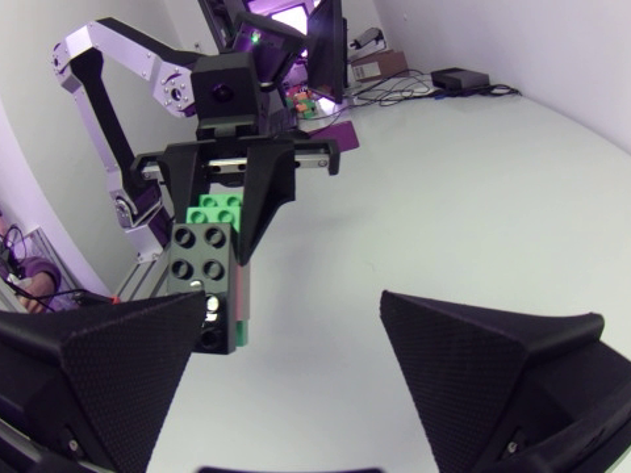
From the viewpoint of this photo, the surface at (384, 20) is 1916 millimeters away.
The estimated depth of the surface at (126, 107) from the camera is 1499 millimeters.
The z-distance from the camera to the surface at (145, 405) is 63 millimeters.
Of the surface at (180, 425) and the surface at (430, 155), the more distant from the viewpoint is the surface at (430, 155).
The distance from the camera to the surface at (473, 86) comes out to 751 millimeters.
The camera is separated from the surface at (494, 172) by 413 millimeters.
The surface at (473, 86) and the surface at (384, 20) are 1731 millimeters apart.
